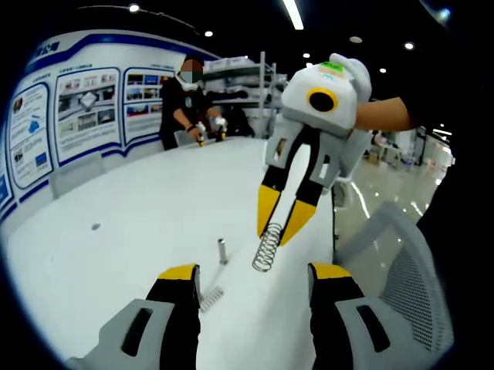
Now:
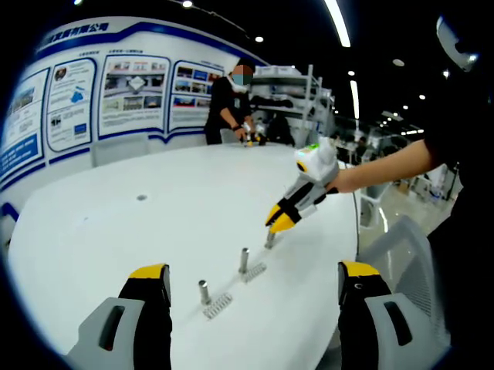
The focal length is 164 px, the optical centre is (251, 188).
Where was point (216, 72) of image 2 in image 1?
[167, 73]
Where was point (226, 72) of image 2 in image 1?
[176, 72]
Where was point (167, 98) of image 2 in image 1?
[119, 109]
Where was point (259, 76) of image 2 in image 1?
[211, 71]
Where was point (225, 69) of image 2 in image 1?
[175, 69]
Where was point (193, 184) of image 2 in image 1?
[145, 200]
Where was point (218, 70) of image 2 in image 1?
[169, 71]
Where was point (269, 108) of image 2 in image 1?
[224, 102]
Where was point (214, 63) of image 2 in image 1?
[164, 65]
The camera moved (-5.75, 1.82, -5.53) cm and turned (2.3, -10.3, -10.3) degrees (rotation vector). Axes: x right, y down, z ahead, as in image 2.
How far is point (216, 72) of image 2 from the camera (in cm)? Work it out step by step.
Same point in image 1: (167, 73)
Lens distortion: too large to triangulate
Depth ≈ 216.0 cm
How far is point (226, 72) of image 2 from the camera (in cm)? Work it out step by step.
Same point in image 1: (176, 72)
Lens distortion: too large to triangulate
Depth ≈ 230.8 cm
